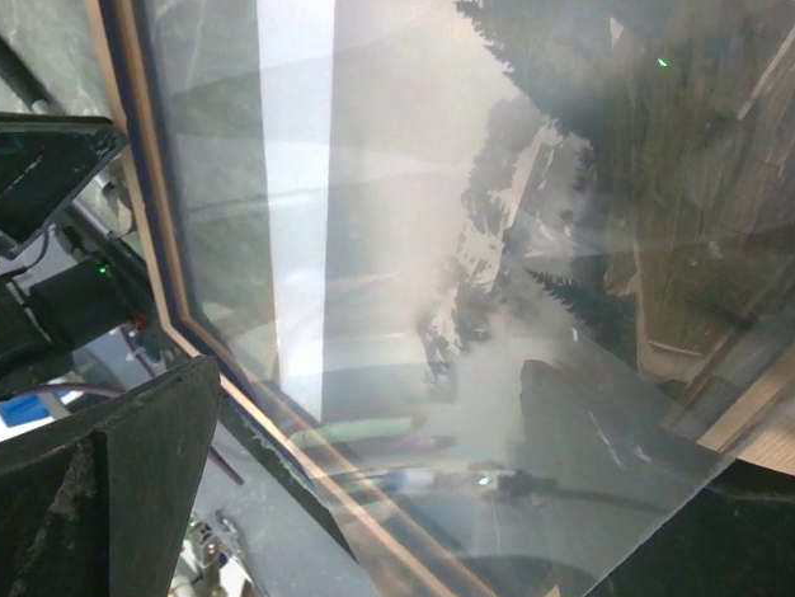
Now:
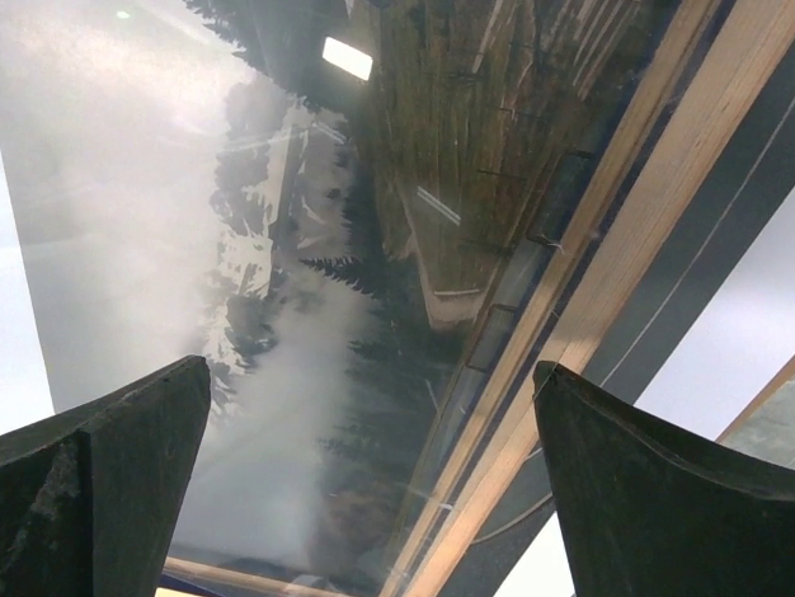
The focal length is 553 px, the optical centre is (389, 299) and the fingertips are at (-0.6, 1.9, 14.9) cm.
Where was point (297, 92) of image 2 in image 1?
[551, 114]
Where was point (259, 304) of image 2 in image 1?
[483, 297]
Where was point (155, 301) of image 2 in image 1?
[405, 268]
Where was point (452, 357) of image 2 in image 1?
[657, 413]
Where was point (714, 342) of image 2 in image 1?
out of view
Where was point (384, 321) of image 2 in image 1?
[590, 351]
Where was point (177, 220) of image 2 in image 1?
[433, 205]
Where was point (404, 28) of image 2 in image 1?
[666, 63]
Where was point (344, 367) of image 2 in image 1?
[545, 381]
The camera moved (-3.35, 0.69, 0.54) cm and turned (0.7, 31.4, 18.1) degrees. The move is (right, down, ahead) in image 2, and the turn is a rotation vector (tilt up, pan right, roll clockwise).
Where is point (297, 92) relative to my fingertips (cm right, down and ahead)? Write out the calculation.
Match in image 1: (551, 114)
Lens distortion: small
Corrected for the turn = (551, 114) rotated by (-0.7, -31.4, -18.1) degrees = (178, 125)
Parallax in x = 178 - 297 = -119 px
Pixels from centre = 178 - 389 = -211 px
Depth = (focal length * move right - pixels from centre * move ahead) / parallax = (553 * (-3.35) - (-211) * 0.54) / (-119) = (-1852.55 - (-113.94)) / (-119) = -1738.61 / (-119) = 14.6 cm
Right of the camera = (x - centre x) * depth / focal length = (297 - 389) * 14.6 / 553 = -2.4 cm
Down from the camera = (y - centre y) * depth / focal length = (92 - 299) * 14.6 / 553 = -5.5 cm
Offset = (right, down, depth) - fingertips = (-2.4, -5.5, 14.6) - (-0.6, 1.9, 14.9) = (-1.8, -7.4, -0.3) cm
Would the fingertips close on that exact spot? no
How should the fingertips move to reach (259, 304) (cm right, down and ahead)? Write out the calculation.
Match in image 1: (483, 297)
Lens distortion: small
Corrected for the turn = (483, 297) rotated by (-0.7, -31.4, -18.1) degrees = (169, 324)
Parallax in x = 169 - 259 = -90 px
Pixels from centre = 169 - 389 = -220 px
Depth = (focal length * move right - pixels from centre * move ahead) / parallax = (553 * (-3.35) - (-220) * 0.54) / (-90) = (-1852.55 - (-118.8)) / (-90) = -1733.75 / (-90) = 19.3 cm
Right of the camera = (x - centre x) * depth / focal length = (259 - 389) * 19.3 / 553 = -4.5 cm
Down from the camera = (y - centre y) * depth / focal length = (304 - 299) * 19.3 / 553 = 0.2 cm
Offset = (right, down, depth) - fingertips = (-4.5, 0.2, 19.3) - (-0.6, 1.9, 14.9) = (-3.9, -1.7, 4.4) cm
Would the fingertips close on that exact spot? no
